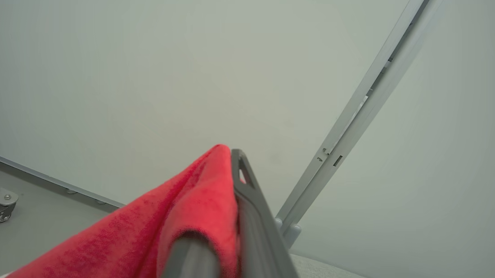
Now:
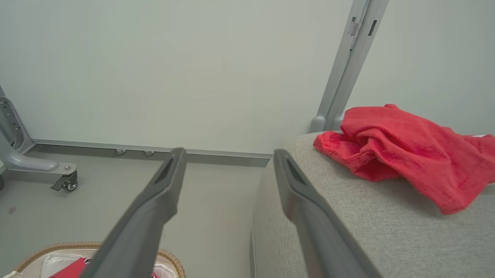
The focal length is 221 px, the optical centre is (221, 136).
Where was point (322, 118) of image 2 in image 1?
[280, 221]
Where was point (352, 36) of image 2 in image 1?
[320, 162]
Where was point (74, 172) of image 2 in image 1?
[13, 204]
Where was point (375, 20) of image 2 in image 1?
[341, 156]
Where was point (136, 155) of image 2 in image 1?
[87, 199]
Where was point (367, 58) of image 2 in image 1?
[329, 182]
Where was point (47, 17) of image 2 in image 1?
[55, 53]
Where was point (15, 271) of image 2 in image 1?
out of view
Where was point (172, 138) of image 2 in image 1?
[131, 196]
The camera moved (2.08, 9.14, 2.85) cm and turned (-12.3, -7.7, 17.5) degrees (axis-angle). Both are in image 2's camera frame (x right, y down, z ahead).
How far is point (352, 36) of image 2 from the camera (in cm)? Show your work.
Match in image 1: (320, 162)
Lens distortion: small
Without the rotation = (320, 162) rotated by (12.3, 7.7, -17.5) degrees = (356, 77)
Shift in y = 77 - 36 = 41 px
Pixels from centre = 77 - 136 = -59 px
Depth = (focal length * move down - pixels from centre * move ahead) / shift = (221 * 9.14 - (-59) * 2.85) / 41 = (2019.94 - (-168.15)) / 41 = 2188.09 / 41 = 53.4 cm
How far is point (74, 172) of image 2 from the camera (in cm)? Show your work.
Match in image 1: (13, 204)
Lens distortion: too large to triangulate
Estimated depth ~ 65.7 cm
